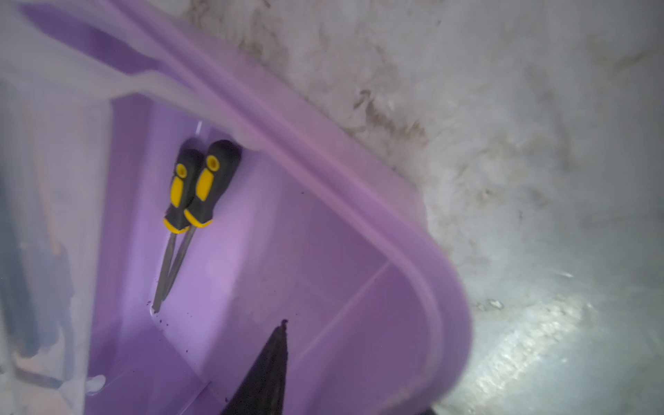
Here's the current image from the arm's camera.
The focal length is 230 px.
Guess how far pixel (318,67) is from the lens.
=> 111 millimeters.
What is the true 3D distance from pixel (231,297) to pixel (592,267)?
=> 198 millimeters.
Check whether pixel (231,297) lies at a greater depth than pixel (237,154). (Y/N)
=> Y.
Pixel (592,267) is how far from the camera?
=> 90 millimeters.
